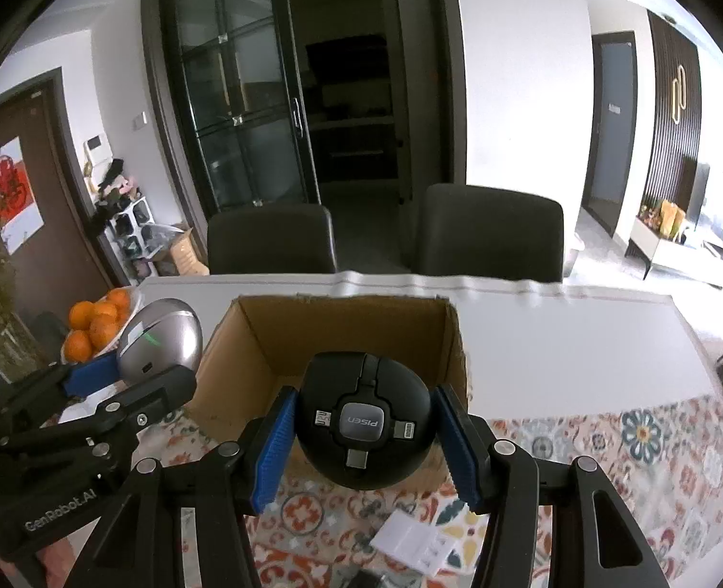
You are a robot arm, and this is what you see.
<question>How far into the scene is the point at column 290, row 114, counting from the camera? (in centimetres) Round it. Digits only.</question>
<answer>121</answer>
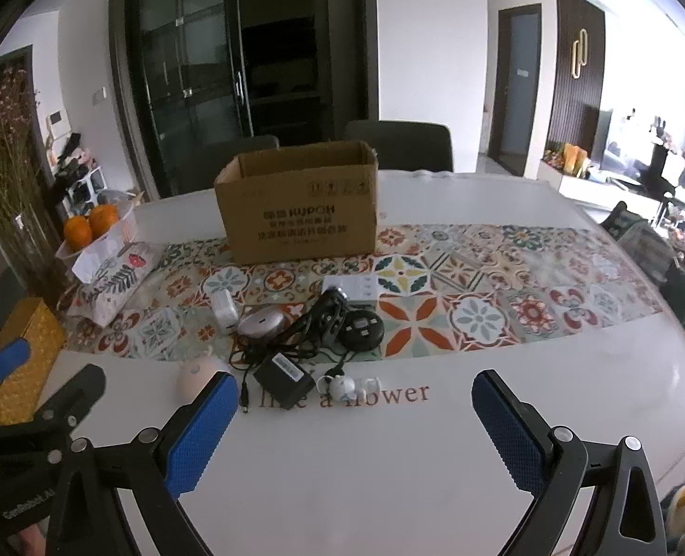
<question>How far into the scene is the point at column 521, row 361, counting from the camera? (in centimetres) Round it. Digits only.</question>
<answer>29</answer>
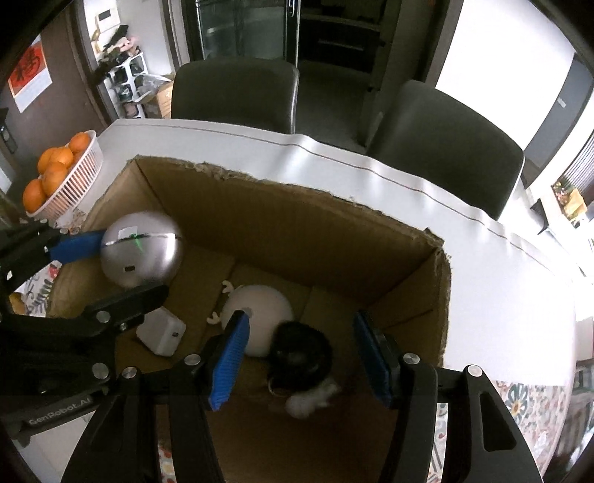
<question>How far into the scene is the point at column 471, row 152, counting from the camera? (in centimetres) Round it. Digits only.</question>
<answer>39</answer>
